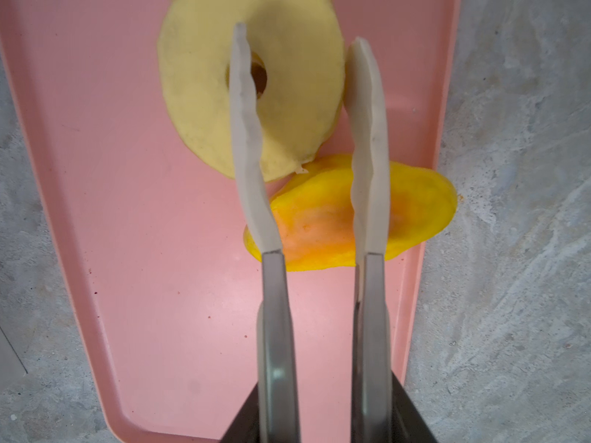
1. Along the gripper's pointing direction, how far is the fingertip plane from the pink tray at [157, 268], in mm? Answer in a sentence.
The forward distance from the fingertips along the tool axis to the pink tray at [157, 268] is 107 mm.
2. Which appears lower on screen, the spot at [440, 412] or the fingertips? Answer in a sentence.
In the image, the spot at [440, 412] appears lower than the fingertips.
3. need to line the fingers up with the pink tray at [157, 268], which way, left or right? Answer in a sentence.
Aligning the TCP with the pink tray at [157, 268] requires a shift to the left.
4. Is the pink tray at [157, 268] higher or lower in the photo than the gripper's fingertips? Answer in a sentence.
In the photo, the pink tray at [157, 268] appears higher than the gripper's fingertips.
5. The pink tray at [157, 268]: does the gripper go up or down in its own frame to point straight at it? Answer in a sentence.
In the gripper's frame, pointing straight at the pink tray at [157, 268] requires the gripper to move down.
